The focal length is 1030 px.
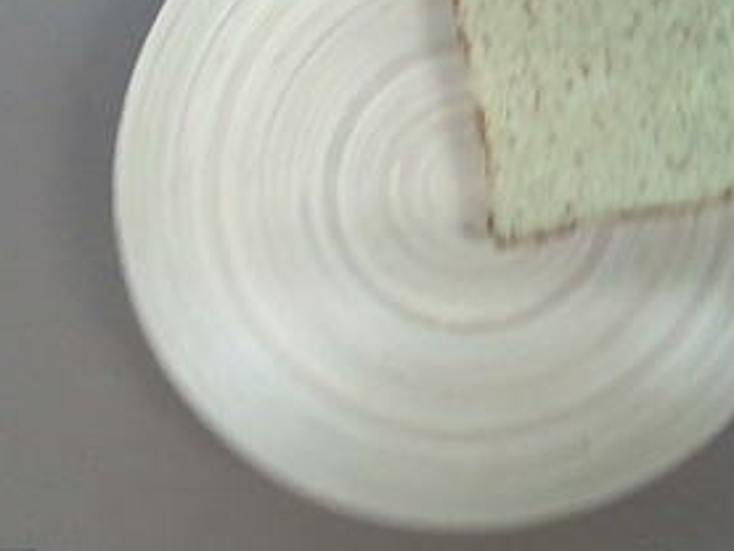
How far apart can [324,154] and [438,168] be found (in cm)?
5.0

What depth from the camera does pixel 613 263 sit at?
461mm

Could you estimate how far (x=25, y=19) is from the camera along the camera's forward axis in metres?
0.437

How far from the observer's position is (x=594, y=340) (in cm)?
46.8

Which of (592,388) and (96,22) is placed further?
(592,388)

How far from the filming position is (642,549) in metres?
0.526

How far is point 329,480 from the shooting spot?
475 mm

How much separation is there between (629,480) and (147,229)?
0.244 meters

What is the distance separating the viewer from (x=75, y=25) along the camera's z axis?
1.442 feet

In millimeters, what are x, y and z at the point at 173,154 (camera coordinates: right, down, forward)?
(-79, -50, 422)

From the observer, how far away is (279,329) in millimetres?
460

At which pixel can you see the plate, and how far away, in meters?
(324, 274), 0.458 meters

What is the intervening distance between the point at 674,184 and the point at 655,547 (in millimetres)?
206

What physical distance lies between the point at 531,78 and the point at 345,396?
0.542ft

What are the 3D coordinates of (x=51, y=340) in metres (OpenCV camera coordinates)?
(-0.145, 0.029, 0.480)

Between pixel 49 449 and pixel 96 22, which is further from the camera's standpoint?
pixel 49 449

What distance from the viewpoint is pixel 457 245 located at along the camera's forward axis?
0.461 m

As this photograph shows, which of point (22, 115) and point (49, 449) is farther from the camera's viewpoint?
point (49, 449)
